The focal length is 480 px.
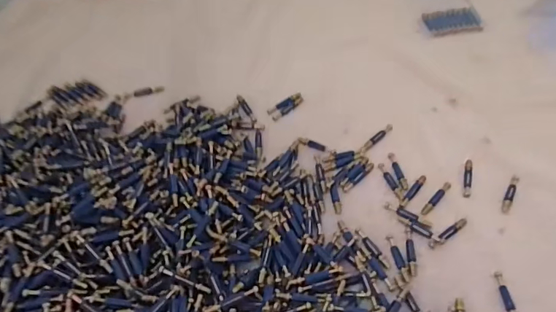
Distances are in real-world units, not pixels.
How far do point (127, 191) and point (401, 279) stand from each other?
0.730ft

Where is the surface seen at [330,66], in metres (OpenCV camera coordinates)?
(0.056, -0.096, 0.516)

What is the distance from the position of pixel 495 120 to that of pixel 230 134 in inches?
9.92

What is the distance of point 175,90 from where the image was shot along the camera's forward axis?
0.498m

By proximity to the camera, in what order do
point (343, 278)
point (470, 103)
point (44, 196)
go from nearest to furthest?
point (343, 278) → point (44, 196) → point (470, 103)

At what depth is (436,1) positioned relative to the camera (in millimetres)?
584

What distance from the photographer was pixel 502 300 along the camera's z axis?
347 millimetres

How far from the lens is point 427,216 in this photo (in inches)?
15.46

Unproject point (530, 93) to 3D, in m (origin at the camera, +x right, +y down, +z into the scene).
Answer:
(0.253, -0.062, 0.481)

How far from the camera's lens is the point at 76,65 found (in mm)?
522

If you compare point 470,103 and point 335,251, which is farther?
point 470,103

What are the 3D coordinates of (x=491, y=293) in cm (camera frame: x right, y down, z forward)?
(15.6, 10.0, 35.1)

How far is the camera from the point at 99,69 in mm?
520

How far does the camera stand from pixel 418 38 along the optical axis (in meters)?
0.544

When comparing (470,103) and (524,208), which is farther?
(470,103)

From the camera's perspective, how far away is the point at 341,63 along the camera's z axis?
51.9 cm

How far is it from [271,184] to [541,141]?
25.0cm

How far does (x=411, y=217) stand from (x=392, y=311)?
0.087m

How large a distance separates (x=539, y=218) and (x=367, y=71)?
219 mm

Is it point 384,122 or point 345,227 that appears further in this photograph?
point 384,122

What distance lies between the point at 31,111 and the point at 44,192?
120 mm

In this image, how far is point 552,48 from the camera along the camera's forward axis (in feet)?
1.683

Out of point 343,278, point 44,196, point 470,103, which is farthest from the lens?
point 470,103
